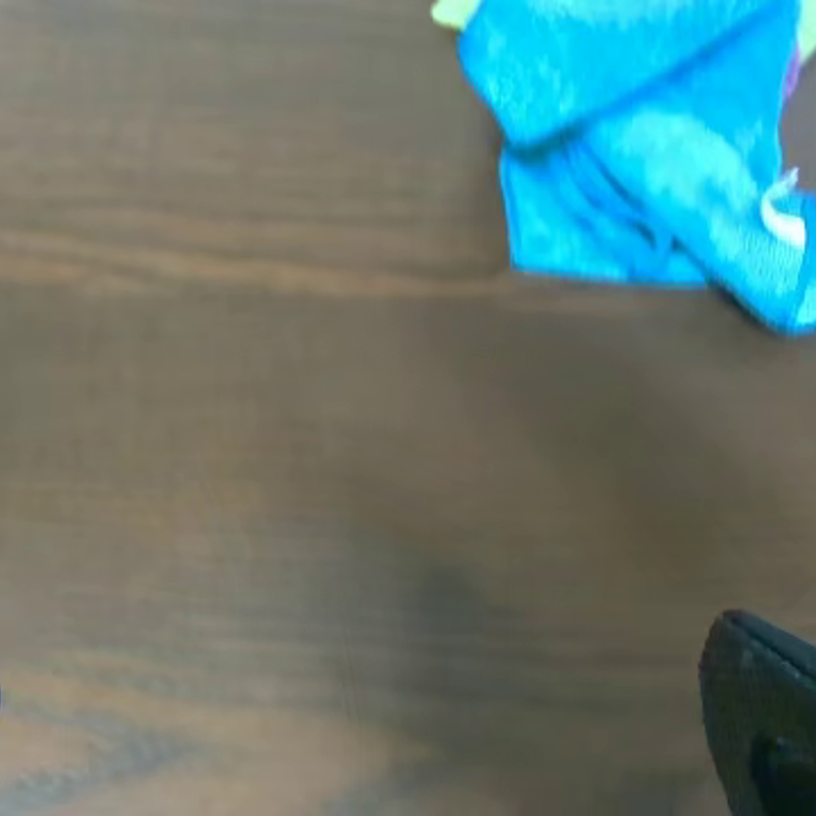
Relative to the jaws, the side-to-side position of the blue cloth at (626,87) is 12.3 cm to the right.
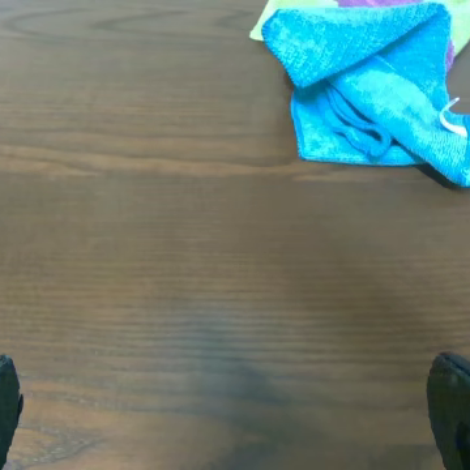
Relative to the jaws, the side-to-side position of the blue cloth at (358,54) is 10.6 cm to the right.
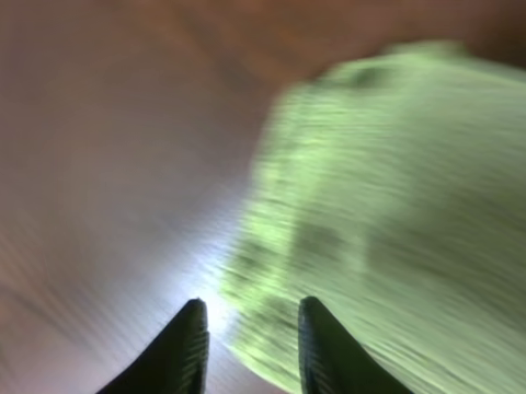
Relative to the jaws, the side-to-side position of the cloth at (423,215) is 6.7 cm to the right.
